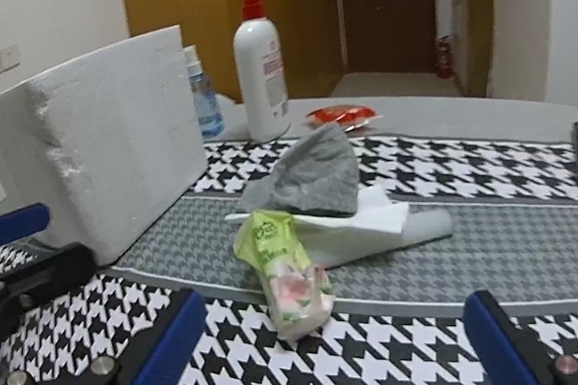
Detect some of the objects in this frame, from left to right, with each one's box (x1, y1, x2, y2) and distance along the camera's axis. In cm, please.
1. clear blue bottle: [184, 46, 225, 139]; 45.1 cm
2. gray cloth: [240, 123, 359, 217]; 24.8 cm
3. white paper roll: [297, 209, 452, 269]; 22.0 cm
4. red snack packet: [307, 104, 379, 130]; 39.3 cm
5. red fire extinguisher: [437, 36, 454, 79]; 335.0 cm

